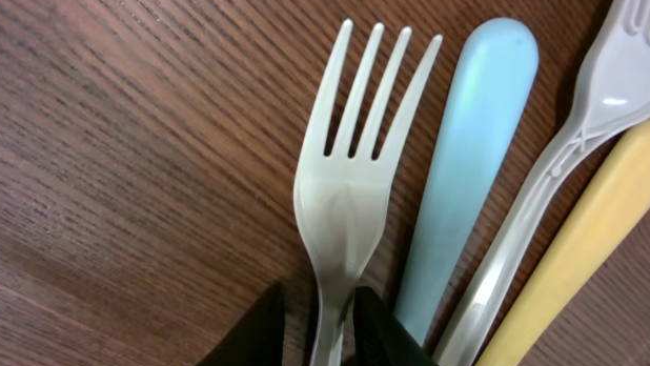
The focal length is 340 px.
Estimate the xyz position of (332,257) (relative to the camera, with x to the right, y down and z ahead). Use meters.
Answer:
(0.002, 0.020, 0.094)

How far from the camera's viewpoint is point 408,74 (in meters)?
0.092

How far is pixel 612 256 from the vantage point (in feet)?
0.391

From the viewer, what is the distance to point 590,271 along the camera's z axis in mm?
109

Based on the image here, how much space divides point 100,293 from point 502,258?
11.7 cm

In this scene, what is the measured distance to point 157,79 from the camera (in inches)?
3.23

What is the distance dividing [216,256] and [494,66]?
89 mm

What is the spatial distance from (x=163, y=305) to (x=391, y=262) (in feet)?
0.217

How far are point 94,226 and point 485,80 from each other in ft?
0.352

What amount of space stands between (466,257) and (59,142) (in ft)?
0.382

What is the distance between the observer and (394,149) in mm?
93

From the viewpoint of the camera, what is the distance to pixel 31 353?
90mm

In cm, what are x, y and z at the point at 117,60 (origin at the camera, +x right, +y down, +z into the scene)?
(-4.9, -2.9, 8.0)

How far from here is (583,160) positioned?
0.106 meters

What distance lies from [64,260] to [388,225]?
0.286 feet

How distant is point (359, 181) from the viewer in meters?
0.091

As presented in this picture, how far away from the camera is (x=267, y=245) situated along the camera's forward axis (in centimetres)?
9.5

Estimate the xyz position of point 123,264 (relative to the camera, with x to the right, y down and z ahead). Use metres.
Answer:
(-0.054, 0.022, 0.090)
